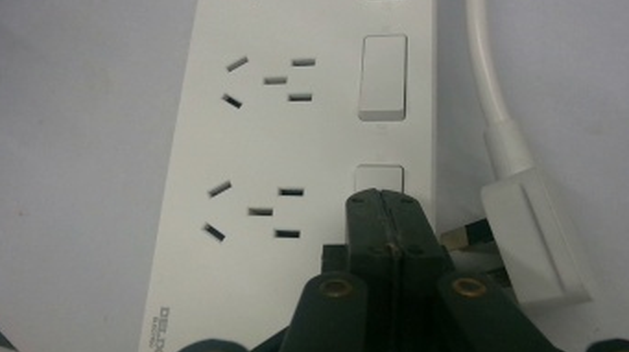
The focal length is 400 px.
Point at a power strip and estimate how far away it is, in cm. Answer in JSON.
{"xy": [305, 122], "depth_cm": 12.6}
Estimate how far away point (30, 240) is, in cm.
16.4
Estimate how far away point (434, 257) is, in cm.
7.2
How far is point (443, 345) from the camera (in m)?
0.069
